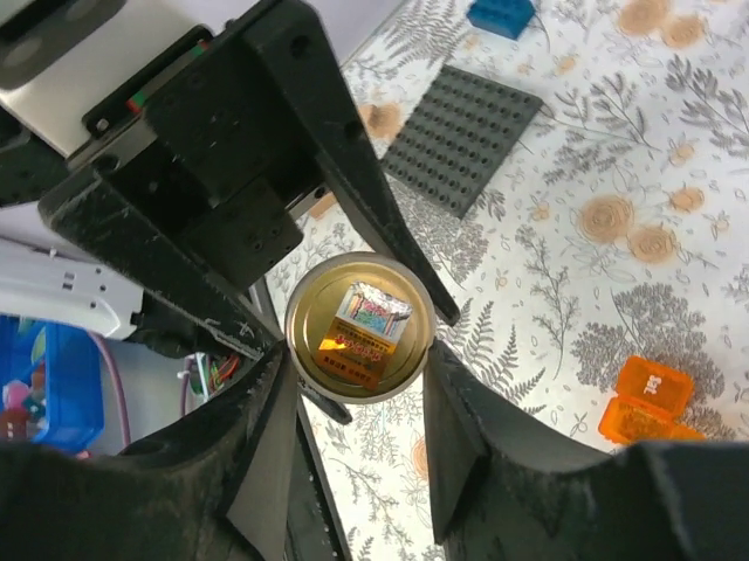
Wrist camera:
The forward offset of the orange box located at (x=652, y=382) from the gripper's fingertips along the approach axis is 7.8 cm.
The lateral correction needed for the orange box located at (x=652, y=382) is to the right.
